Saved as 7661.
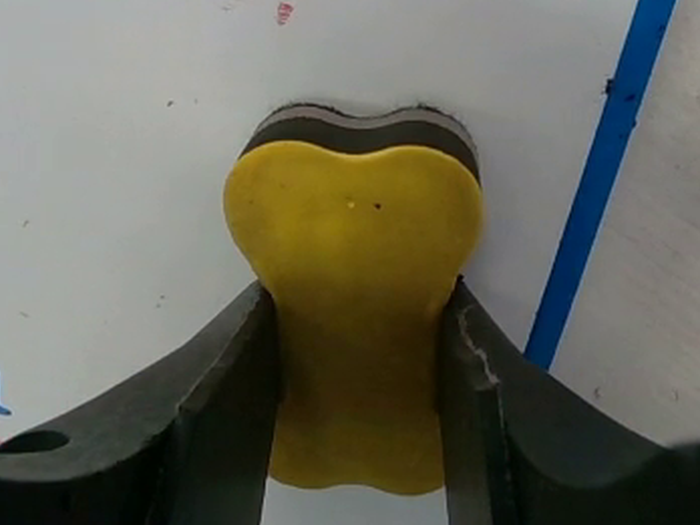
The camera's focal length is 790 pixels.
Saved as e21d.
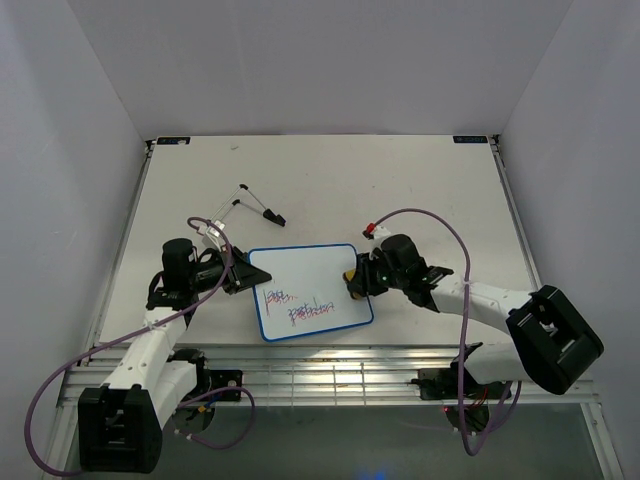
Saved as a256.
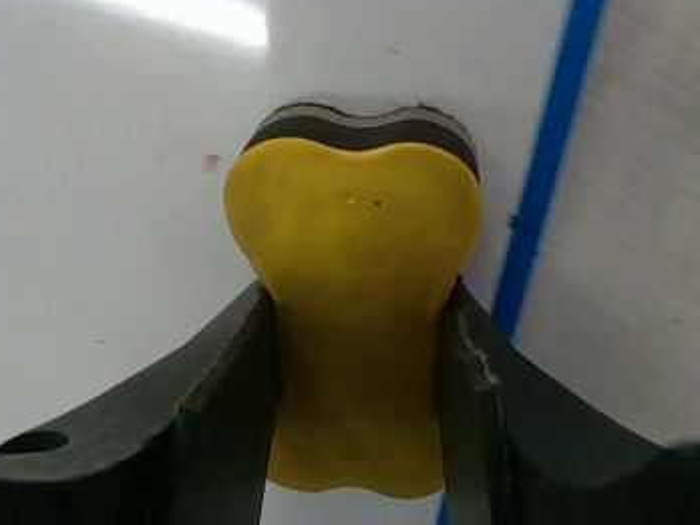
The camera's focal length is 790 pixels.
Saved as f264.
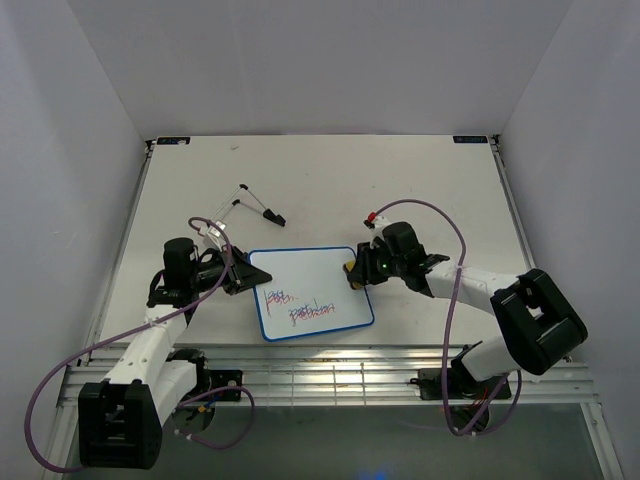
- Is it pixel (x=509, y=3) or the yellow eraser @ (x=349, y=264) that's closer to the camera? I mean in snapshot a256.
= yellow eraser @ (x=349, y=264)
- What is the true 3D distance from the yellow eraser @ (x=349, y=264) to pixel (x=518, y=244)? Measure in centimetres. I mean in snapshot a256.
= 5.0
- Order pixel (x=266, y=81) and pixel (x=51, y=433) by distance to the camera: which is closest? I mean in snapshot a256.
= pixel (x=51, y=433)
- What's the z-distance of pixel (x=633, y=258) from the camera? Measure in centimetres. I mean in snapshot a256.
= 15.7
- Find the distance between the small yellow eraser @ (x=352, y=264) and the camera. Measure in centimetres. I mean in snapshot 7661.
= 12.6
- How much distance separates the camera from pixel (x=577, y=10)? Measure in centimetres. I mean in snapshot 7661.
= 15.7
